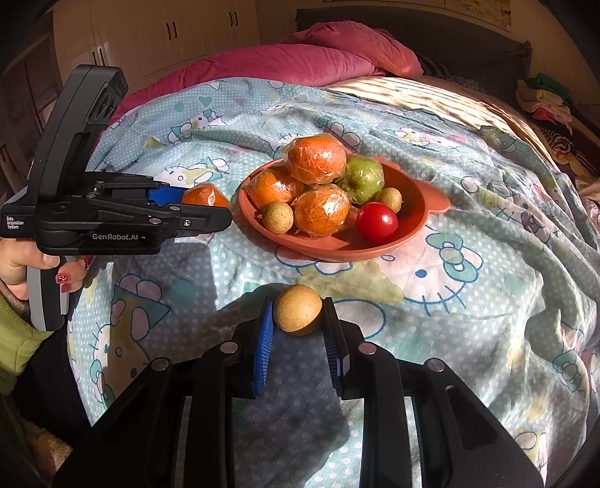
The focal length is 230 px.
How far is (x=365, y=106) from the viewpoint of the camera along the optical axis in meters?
0.36

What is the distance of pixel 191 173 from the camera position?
0.24 meters

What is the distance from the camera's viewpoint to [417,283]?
0.12m

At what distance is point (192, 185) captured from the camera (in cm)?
22.5

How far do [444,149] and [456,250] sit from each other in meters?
0.19

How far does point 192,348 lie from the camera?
0.379ft

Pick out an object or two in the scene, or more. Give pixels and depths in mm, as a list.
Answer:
- small tan round fruit [298, 314]: 105 mm
- salmon-pink plate [412, 225]: 132 mm

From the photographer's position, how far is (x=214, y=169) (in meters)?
0.24

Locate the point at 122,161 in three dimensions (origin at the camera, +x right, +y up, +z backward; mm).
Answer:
(-297, 145, -287)

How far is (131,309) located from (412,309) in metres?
0.18

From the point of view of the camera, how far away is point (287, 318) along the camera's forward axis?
4.15 inches

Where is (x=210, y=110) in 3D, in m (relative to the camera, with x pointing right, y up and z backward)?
(-0.157, 0.248, -0.342)

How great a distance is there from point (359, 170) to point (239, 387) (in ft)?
0.52

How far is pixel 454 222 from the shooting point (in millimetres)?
141

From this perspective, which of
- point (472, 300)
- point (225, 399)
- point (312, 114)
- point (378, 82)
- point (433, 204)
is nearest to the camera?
point (225, 399)

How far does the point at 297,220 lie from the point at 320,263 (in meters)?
0.04

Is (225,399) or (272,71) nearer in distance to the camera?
(225,399)

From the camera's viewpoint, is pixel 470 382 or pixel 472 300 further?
pixel 472 300
